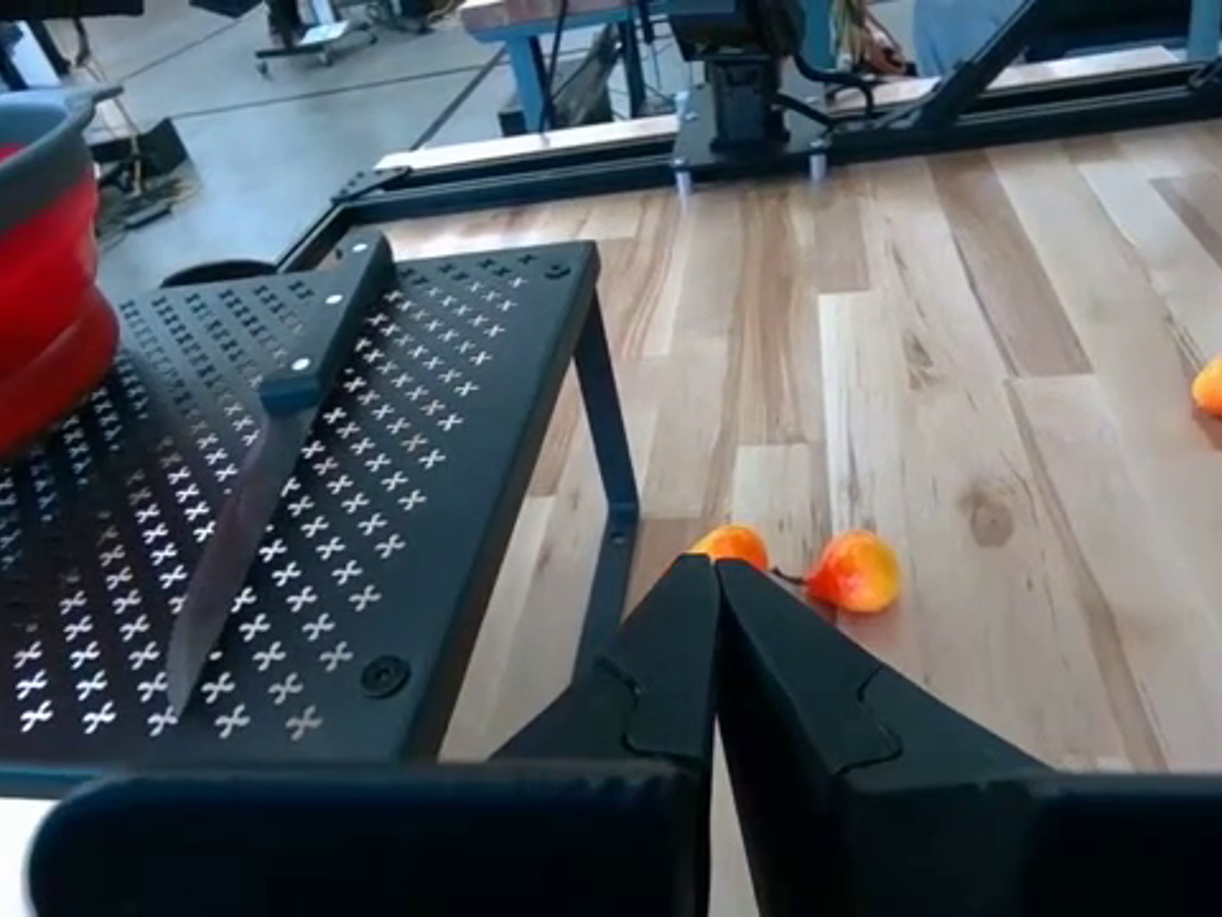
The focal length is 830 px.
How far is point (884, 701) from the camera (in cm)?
6.7
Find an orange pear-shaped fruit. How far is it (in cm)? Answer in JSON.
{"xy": [854, 582], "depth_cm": 30.9}
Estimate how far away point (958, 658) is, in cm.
29.8
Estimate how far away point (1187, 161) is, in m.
0.563
